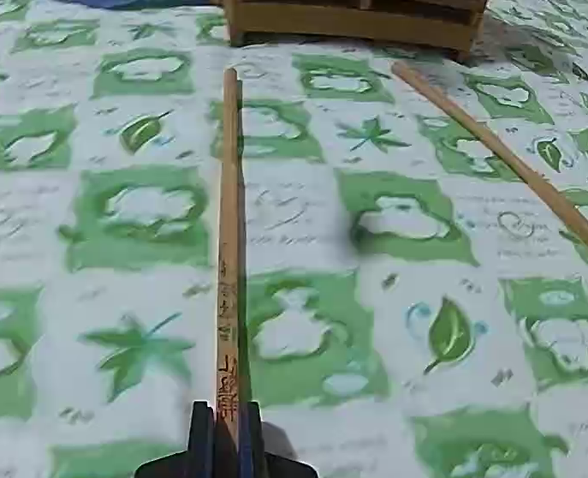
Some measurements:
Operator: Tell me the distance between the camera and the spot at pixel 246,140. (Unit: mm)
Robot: 199 mm
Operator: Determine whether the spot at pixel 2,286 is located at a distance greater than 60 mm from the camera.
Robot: Yes
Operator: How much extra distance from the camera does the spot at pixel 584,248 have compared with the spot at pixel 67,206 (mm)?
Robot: 29 mm
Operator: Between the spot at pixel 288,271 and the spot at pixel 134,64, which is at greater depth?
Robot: The spot at pixel 134,64
